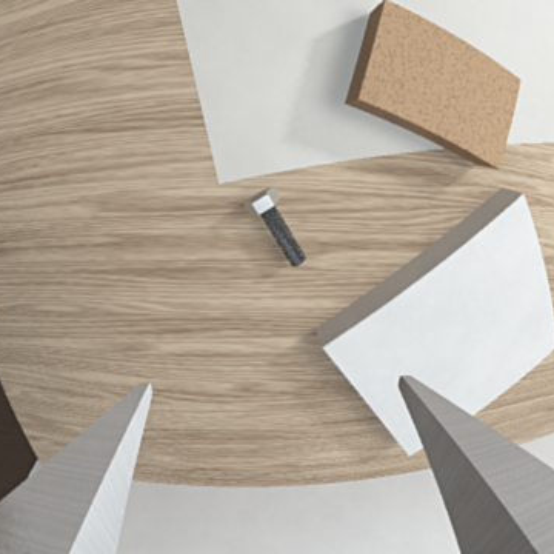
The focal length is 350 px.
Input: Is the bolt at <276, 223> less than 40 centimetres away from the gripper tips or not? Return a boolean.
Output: True
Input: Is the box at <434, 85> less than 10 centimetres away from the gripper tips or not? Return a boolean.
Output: False
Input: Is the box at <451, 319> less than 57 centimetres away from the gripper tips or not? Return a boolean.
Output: True
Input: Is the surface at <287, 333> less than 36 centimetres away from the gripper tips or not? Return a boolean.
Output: True
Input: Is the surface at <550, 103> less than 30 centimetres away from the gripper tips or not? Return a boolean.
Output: False
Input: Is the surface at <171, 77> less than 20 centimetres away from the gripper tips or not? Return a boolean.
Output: False
